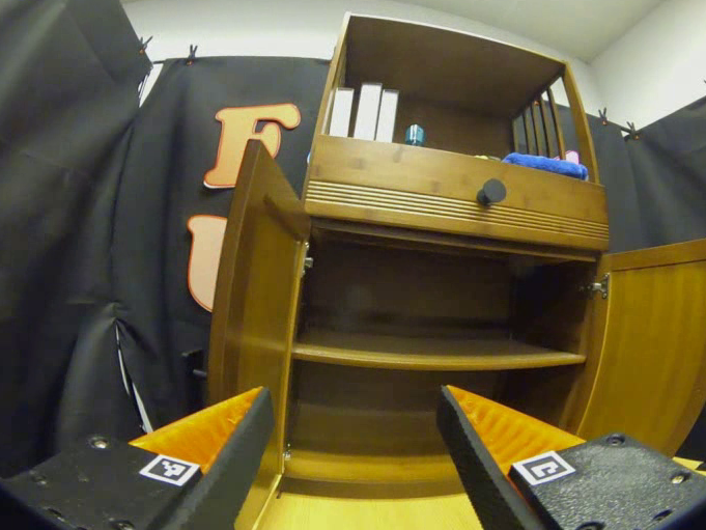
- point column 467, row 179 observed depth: 49.2 centimeters
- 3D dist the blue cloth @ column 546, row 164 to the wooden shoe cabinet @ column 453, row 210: 25.5 centimeters
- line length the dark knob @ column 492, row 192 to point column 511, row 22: 275.4 centimeters
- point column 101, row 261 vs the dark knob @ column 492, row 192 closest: the dark knob @ column 492, row 192
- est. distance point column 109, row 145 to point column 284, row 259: 89.3 centimeters
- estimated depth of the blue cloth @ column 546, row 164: 53.3 centimeters
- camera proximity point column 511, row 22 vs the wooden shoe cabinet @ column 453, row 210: the wooden shoe cabinet @ column 453, row 210
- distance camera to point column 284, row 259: 34.1 centimeters
